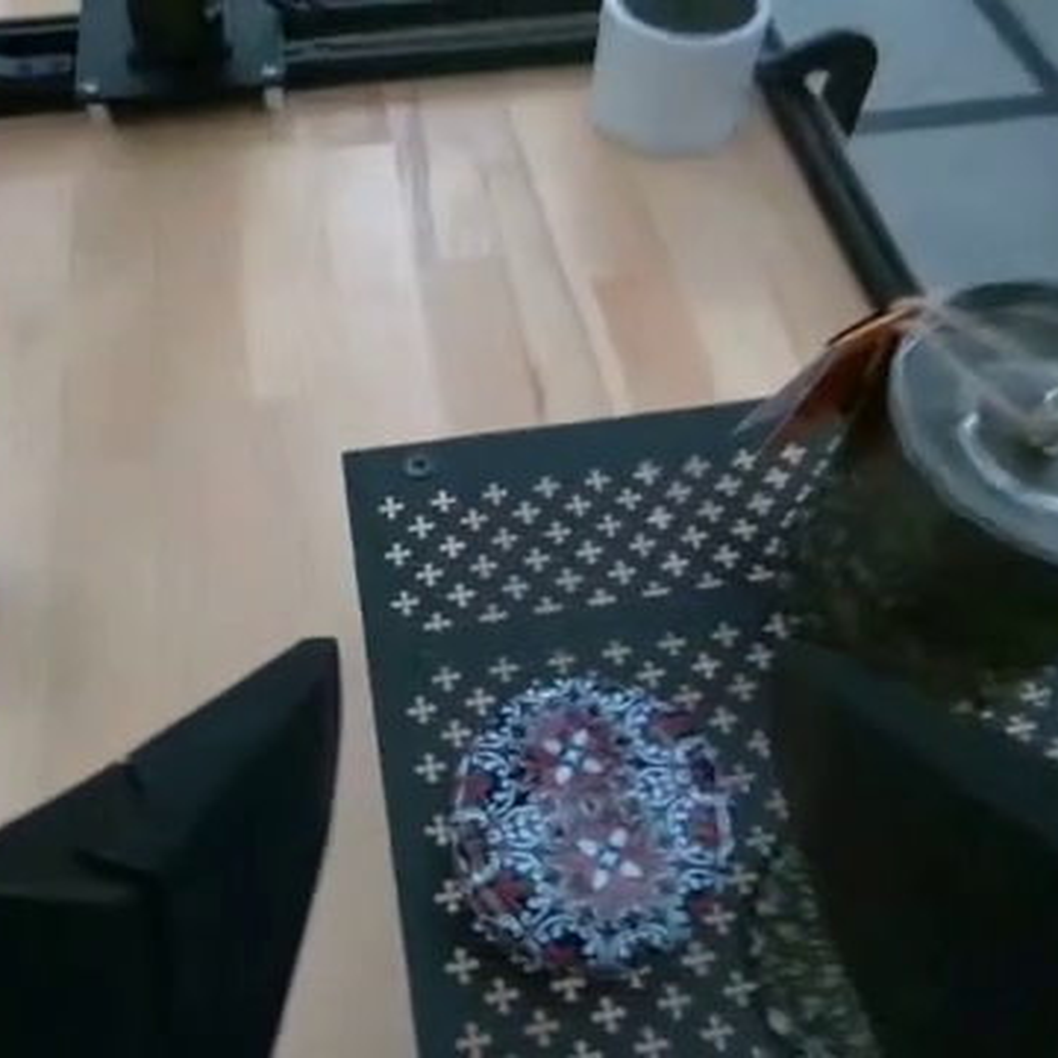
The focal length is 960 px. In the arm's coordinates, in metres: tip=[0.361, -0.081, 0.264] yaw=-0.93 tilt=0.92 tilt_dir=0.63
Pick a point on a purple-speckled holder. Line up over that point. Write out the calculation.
Purple-speckled holder: at (583, 824)
Where the gripper would land: (523, 879)
Gap right in the picture ≈ 0.013 m
Gap up in the picture ≈ 0.012 m
Picture right, in the arm's axes = (cos(yaw), sin(yaw)) = (cos(-0.93), sin(-0.93)) = (0.598, -0.802)
Picture up, in the arm's axes = (-sin(yaw), cos(yaw)) = (0.802, 0.598)
Move = gap right * picture right + gap up * picture up = 0.013 * (0.598, -0.802) + 0.012 * (0.802, 0.598) = (0.017, -0.003) m
Target = tip + move = (0.361, -0.081) + (0.017, -0.003) = (0.378, -0.084) m
Distance to move = sqrt(0.017^2 + (-0.003)^2) = 0.017 m
Already lined up (within 0.02 m)? 0.017 < 0.02, so yes
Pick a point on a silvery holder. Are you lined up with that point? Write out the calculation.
Silvery holder: at (1024, 456)
Where the gripper would land: (523, 879)
Gap right in the picture ≈ 0.106 m
Gap up in the picture ≈ 0.077 m
Picture right, in the arm's axes = (cos(yaw), sin(yaw)) = (cos(-0.93), sin(-0.93)) = (0.598, -0.802)
Picture up, in the arm's axes = (-sin(yaw), cos(yaw)) = (0.802, 0.598)
Move = gap right * picture right + gap up * picture up = 0.106 * (0.598, -0.802) + 0.077 * (0.802, 0.598) = (0.125, -0.039) m
Target = tip + move = (0.361, -0.081) + (0.125, -0.039) = (0.486, -0.120) m
Distance to move = sqrt(0.125^2 + (-0.039)^2) = 0.131 m
Lined up (within 0.02 m)? 0.131 >= 0.02, so no
